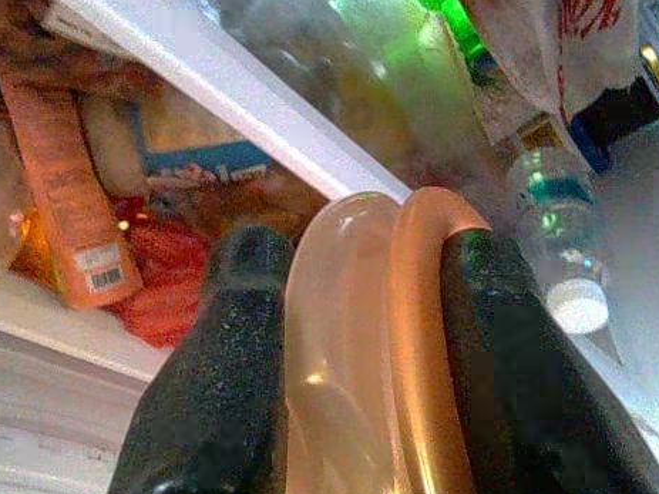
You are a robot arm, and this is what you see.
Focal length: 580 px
1. What's the depth to the point at (589, 53)? A rough figure will do. Tell me briefly.
Its depth is about 40 centimetres.
2. How far is the point at (649, 370) away from the point at (123, 118)? A rough figure will do. Tell me briefly.
Approximately 44 centimetres.
3. So how far is the point at (187, 170) from the point at (589, 53)? A rough figure will do. Tell me briefly.
Somewhere around 29 centimetres.
4. distance from camera to the point at (57, 275)? A rough figure will do. Tell me briefly.
Around 33 centimetres.
